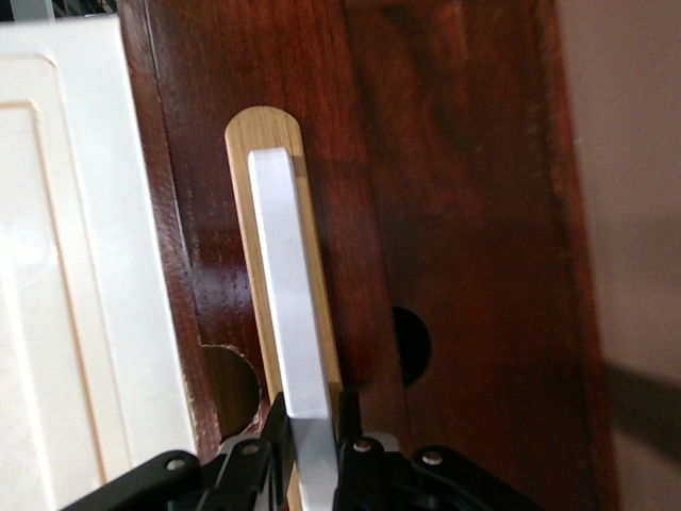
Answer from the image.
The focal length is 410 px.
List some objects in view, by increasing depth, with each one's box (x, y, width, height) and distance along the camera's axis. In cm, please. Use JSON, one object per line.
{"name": "light wooden stick", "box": [226, 106, 116, 405], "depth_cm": 15.9}
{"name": "white panel", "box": [0, 16, 195, 494], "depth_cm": 17.8}

